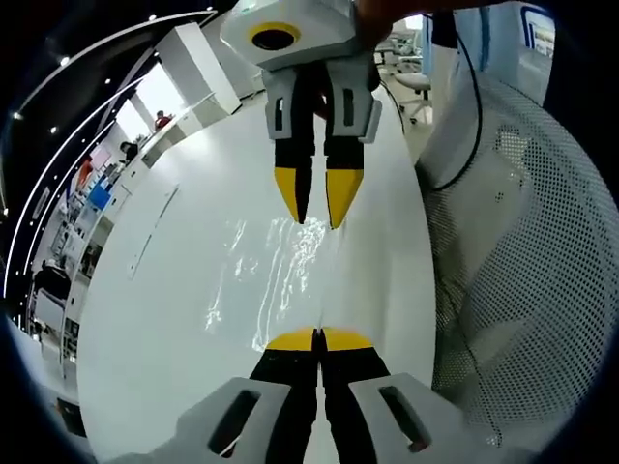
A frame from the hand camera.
* **proximity winner the white table at (174, 319) vs the thin grey strip at (153, 232):** the white table
* **pixel (232, 84) depth (from camera):** 372.4 centimetres
* **closest between pixel (341, 79) and pixel (456, 351):** pixel (341, 79)
